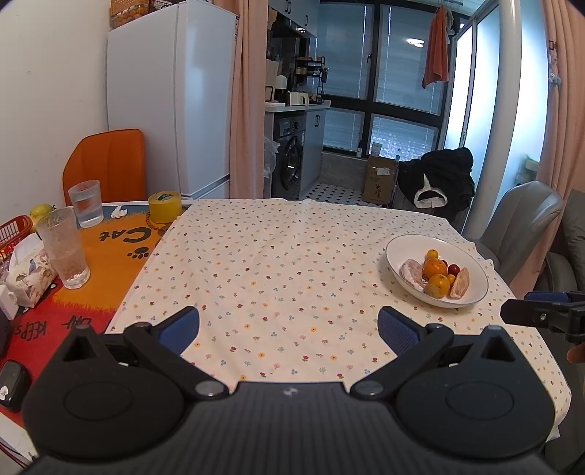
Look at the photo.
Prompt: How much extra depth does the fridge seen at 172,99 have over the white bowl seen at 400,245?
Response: ~39 cm

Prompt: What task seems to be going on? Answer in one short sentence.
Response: The gripper seems to be working at a table with a bowl of fruit on it.

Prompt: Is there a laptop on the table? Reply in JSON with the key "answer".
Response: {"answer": "no"}

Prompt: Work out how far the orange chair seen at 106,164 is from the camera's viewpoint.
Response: ~96 cm

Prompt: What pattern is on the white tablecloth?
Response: small scattered spots

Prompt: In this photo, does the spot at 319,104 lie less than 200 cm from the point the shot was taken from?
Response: No

